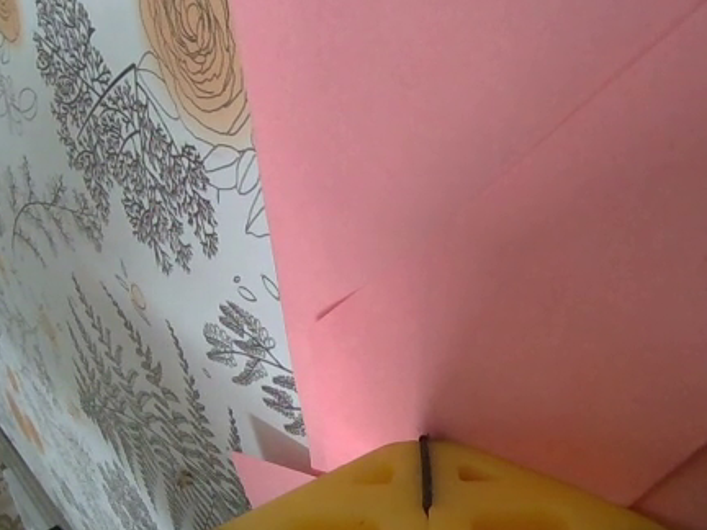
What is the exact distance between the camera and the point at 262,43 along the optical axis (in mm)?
89

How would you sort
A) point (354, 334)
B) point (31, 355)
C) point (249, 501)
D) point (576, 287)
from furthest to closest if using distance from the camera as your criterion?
1. point (31, 355)
2. point (249, 501)
3. point (354, 334)
4. point (576, 287)

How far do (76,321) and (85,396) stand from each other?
0.150 feet

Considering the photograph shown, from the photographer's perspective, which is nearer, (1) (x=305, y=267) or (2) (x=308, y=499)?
(2) (x=308, y=499)

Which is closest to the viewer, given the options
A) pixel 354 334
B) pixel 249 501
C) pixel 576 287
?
pixel 576 287

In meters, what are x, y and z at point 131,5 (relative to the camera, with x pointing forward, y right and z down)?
(0.119, -0.041, -0.048)

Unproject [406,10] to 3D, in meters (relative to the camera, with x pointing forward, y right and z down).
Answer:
(0.068, 0.006, -0.028)

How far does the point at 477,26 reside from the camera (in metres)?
0.06

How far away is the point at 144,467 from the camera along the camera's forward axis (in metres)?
0.23

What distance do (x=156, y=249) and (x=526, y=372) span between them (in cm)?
10.3

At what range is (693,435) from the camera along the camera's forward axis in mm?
60

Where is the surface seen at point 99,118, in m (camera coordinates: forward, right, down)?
(0.152, -0.058, -0.034)

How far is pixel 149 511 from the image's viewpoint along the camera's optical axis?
0.26 metres

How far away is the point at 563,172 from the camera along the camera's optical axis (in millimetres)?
60

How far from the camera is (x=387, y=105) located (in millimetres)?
75

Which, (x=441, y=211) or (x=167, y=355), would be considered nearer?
(x=441, y=211)

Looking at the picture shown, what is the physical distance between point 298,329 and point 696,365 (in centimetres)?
6.7

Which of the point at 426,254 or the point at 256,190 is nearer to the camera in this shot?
the point at 426,254

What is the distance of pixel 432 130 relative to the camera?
0.07m

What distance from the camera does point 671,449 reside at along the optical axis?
6.2 cm

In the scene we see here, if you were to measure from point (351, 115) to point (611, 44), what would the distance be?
0.04 m

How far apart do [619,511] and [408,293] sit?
36 millimetres

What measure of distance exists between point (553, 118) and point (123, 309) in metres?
0.16
